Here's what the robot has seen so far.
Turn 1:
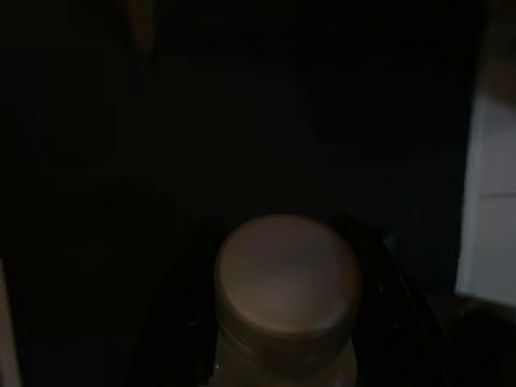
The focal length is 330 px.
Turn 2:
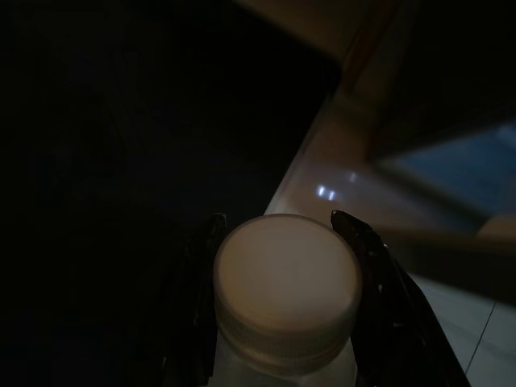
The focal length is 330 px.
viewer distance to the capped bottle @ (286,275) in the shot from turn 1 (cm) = 7.4
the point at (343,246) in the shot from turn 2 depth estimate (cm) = 7.9
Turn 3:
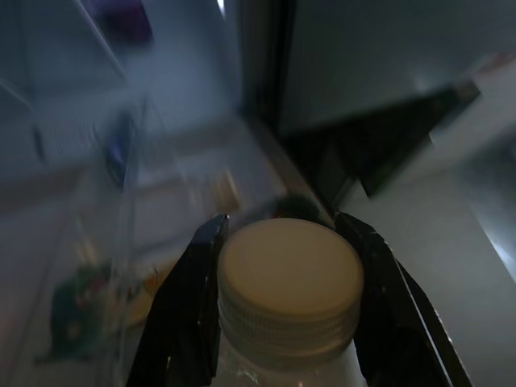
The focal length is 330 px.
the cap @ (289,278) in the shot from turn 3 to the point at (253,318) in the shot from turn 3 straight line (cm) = 1.1
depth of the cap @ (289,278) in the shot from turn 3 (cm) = 7.2
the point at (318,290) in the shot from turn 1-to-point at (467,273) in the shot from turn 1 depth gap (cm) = 63.3
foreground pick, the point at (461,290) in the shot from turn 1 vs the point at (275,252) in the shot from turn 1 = point at (275,252) in the shot from turn 1
